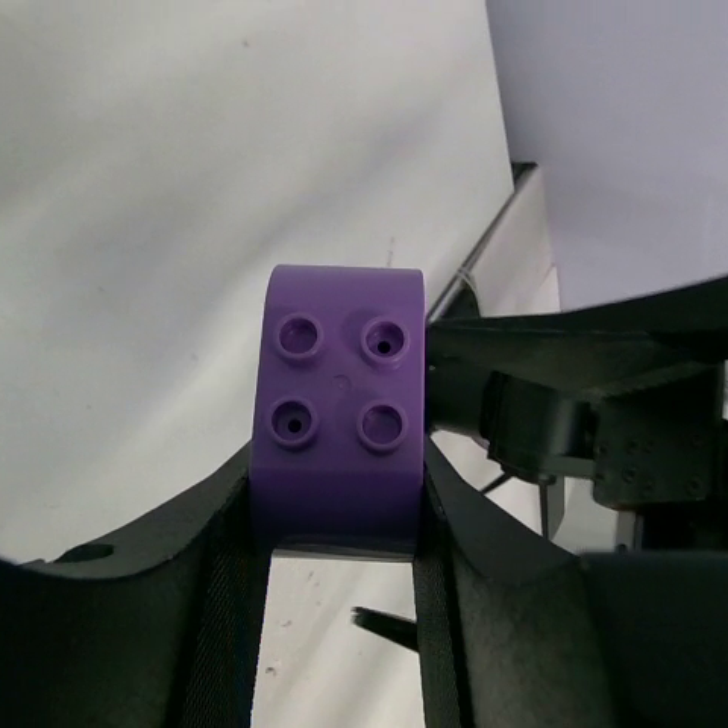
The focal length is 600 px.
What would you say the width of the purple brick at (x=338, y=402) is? about 3.1 centimetres
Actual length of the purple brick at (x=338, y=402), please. about 5.7 centimetres
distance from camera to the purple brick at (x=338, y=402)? about 11.1 centimetres
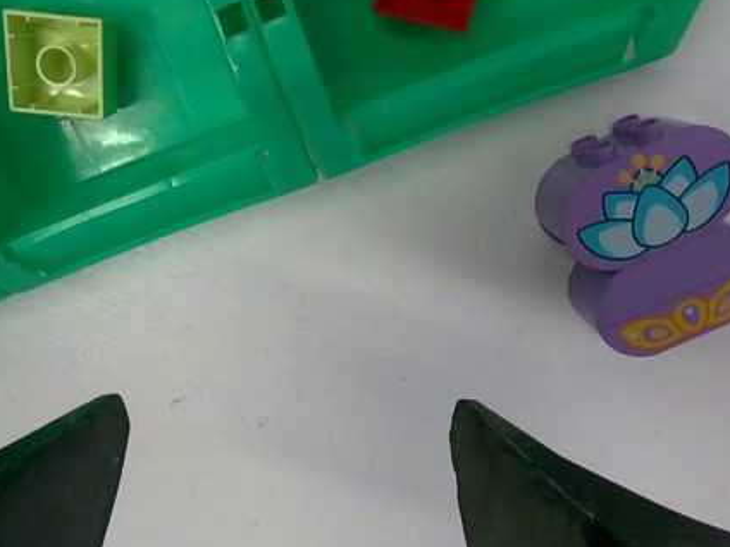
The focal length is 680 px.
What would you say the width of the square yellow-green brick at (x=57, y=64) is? about 3.1 centimetres
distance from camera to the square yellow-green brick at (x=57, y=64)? about 22.6 centimetres
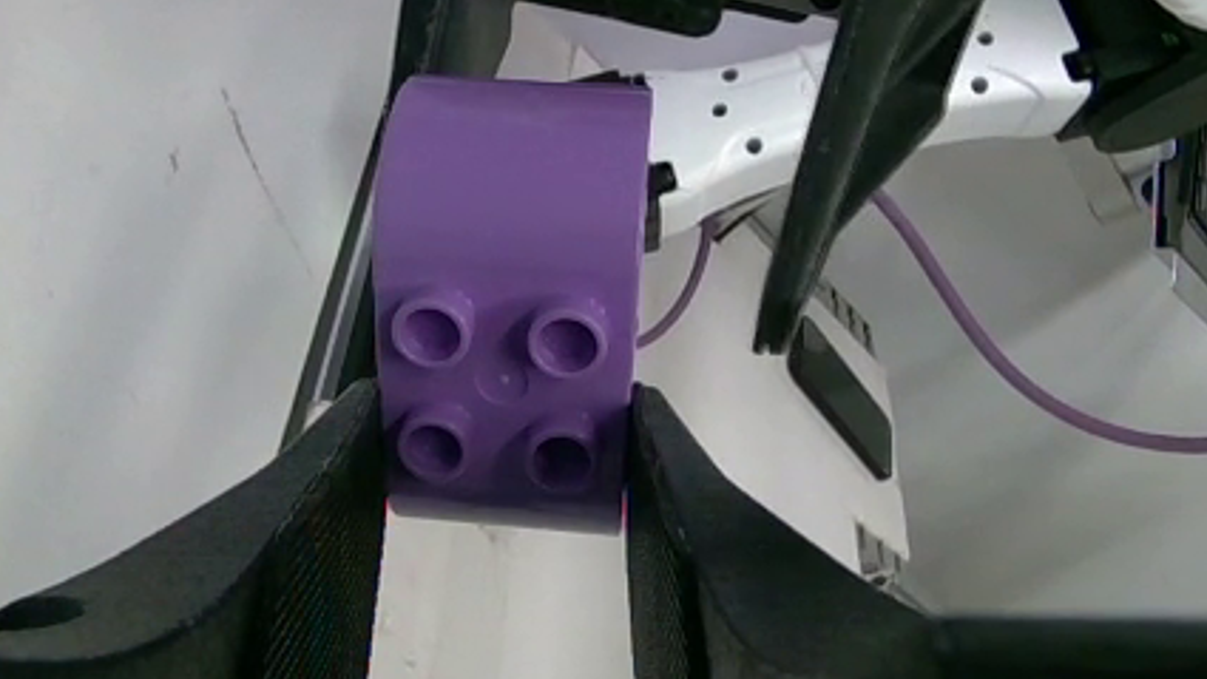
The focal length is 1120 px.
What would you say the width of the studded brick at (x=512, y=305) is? about 3.1 centimetres
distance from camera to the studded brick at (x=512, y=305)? about 13.1 centimetres
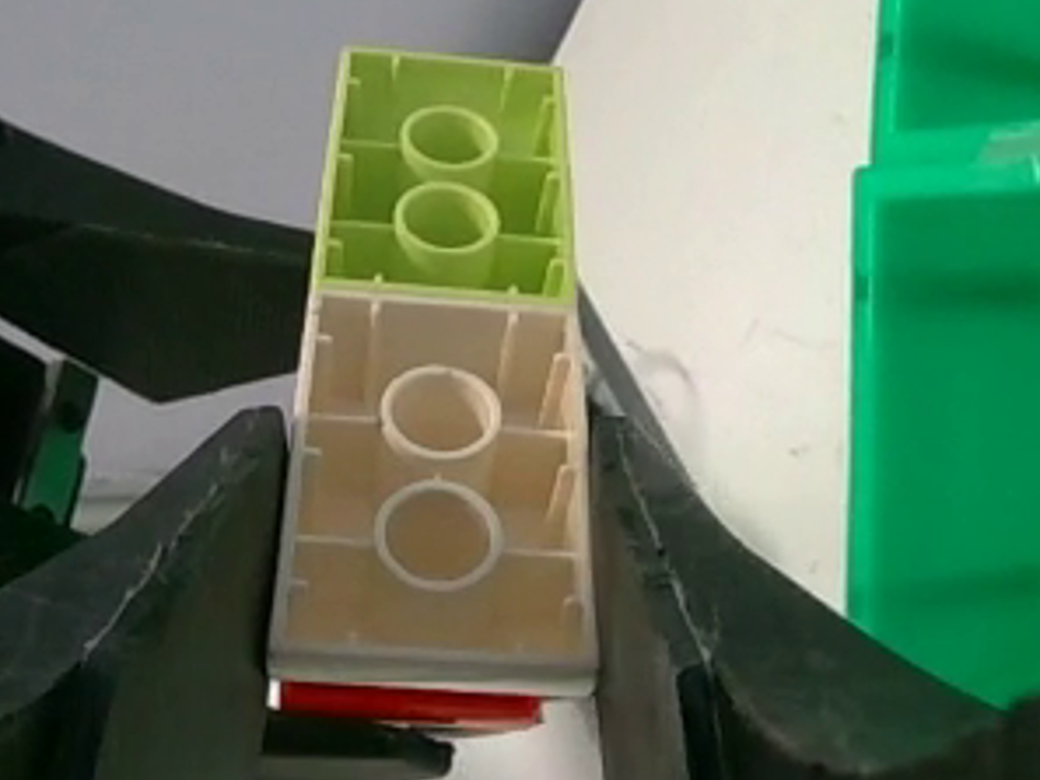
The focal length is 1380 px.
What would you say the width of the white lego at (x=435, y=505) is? about 3.2 centimetres
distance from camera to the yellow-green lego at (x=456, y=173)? about 17.7 centimetres
